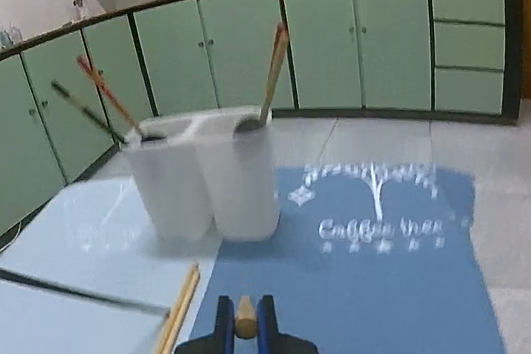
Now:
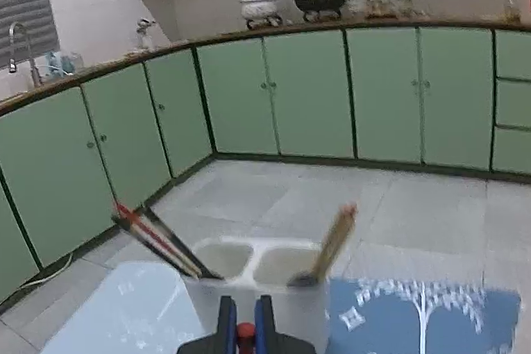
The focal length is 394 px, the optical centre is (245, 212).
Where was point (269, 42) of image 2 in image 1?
[205, 0]
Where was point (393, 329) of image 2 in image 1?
[345, 202]
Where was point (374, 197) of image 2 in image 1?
[318, 142]
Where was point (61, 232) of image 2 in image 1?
[8, 202]
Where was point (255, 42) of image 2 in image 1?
[191, 1]
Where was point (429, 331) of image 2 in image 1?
[383, 199]
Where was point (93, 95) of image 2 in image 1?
[33, 62]
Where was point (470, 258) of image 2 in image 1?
hidden
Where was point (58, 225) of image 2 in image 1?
[5, 195]
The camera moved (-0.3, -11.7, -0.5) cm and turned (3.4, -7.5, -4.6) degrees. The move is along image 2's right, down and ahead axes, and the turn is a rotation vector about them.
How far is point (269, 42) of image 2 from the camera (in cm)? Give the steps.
Same point in image 1: (205, 0)
Lens distortion: too large to triangulate
Depth ≈ 198.1 cm
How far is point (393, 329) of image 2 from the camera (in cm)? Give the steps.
Same point in image 1: (345, 202)
Lens distortion: too large to triangulate
Depth ≈ 43.4 cm
